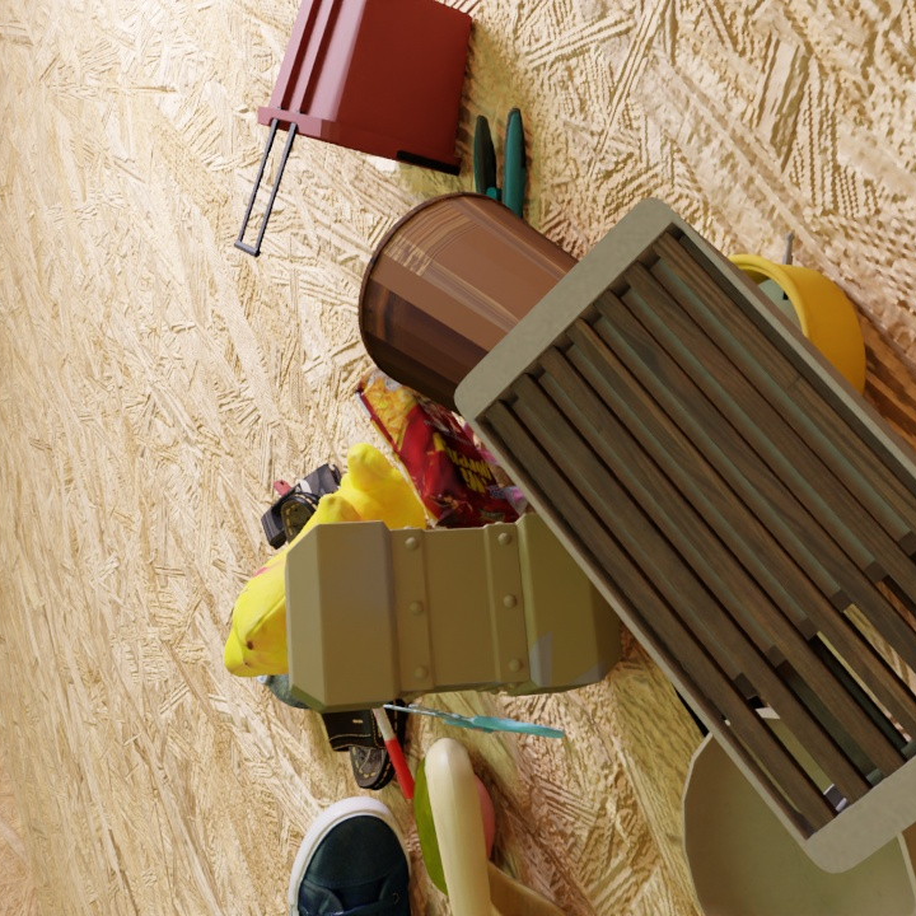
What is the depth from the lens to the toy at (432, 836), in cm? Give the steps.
Edges: (422, 759), (447, 891)
True size parallel to the image plane: about 10.1 cm
Apparent size = sqrt((447 - 422)^2 + (891 - 759)^2) = 134 px
Focal length: about 1170 px
Depth = focal length * true size / apparent size = 1170 * 10.1 / 134 = 88.2 cm
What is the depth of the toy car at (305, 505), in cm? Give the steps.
Edges: (335, 466), (268, 542)
True size parallel to the image plane: about 9.4 cm
Apparent size = sqrt((335 - 268)^2 + (542 - 466)^2) = 101 px
Depth = focal length * true size / apparent size = 1170 * 9.4 / 101 = 108.9 cm
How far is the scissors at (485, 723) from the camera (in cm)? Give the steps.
Edges: (384, 709), (565, 735)
True size parallel to the image plane: about 12.6 cm
Apparent size = sqrt((565 - 384)^2 + (735 - 709)^2) = 183 px
Depth = focal length * true size / apparent size = 1170 * 12.6 / 183 = 80.6 cm
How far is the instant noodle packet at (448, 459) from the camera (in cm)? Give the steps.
Edges: (381, 373), (477, 527)
True size parallel to the image plane: about 12.2 cm
Apparent size = sqrt((477 - 381)^2 + (527 - 373)^2) = 181 px
Depth = focal length * true size / apparent size = 1170 * 12.2 / 181 = 78.9 cm
